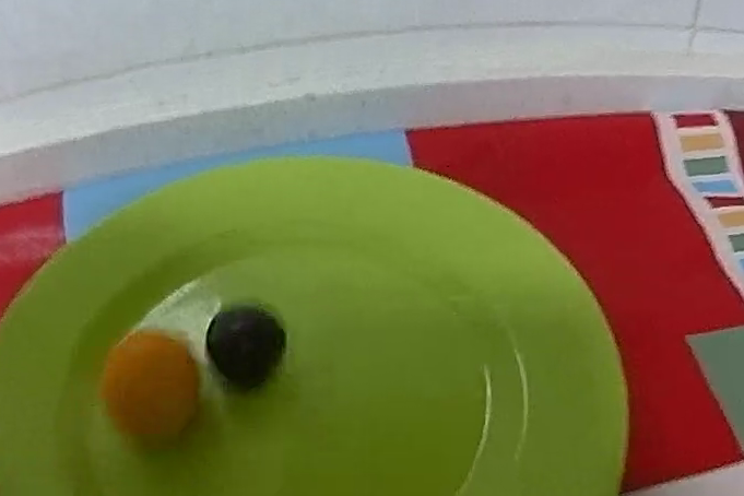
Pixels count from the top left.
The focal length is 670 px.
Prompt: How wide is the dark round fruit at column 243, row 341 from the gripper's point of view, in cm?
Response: 2.6 centimeters.

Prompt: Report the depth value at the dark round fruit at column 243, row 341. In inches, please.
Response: 8.6 inches.

